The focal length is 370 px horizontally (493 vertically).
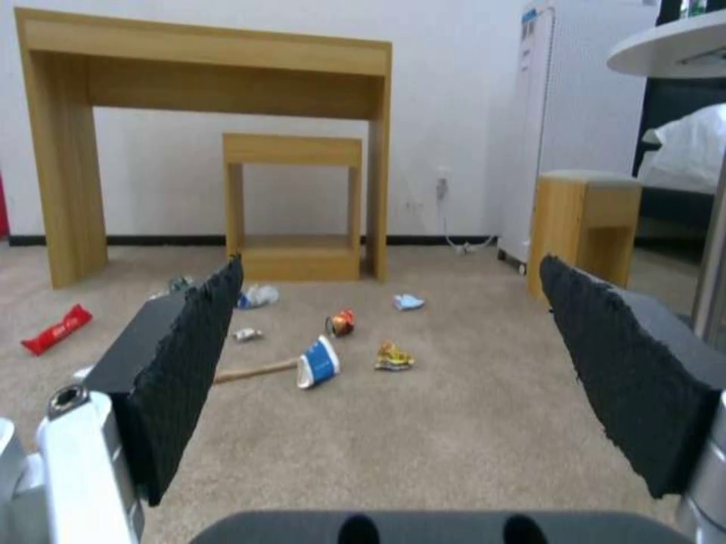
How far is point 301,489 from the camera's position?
65.7 cm

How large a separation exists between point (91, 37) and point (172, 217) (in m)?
0.850

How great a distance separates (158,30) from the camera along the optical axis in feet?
4.411

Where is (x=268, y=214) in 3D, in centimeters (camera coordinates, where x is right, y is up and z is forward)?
(-56.4, 25.0, 212.4)

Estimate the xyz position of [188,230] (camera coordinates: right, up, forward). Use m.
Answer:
(-1.006, 0.179, 2.068)

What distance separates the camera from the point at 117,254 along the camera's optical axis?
74.36 inches

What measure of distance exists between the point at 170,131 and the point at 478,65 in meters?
1.811

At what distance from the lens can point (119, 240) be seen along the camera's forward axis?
2.016 m

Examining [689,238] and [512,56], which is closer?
[512,56]

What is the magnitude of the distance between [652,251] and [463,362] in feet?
7.130

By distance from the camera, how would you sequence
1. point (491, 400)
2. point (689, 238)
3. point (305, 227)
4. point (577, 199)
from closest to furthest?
1. point (491, 400)
2. point (577, 199)
3. point (305, 227)
4. point (689, 238)

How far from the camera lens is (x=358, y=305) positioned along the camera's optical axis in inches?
55.82

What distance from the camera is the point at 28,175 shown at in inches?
74.16

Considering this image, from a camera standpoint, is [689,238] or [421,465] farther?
[689,238]

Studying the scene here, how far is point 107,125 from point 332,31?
50.37 inches

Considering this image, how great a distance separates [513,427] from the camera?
834mm

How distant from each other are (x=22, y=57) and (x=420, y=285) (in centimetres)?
164.3

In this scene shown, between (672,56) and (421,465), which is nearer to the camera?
(421,465)

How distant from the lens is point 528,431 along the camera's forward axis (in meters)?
0.826

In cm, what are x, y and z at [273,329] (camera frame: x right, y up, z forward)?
(-30.2, -14.3, 120.5)

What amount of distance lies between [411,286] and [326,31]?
3.988 ft

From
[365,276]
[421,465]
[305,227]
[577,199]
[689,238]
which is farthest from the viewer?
[689,238]

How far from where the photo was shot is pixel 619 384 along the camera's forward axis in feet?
0.312
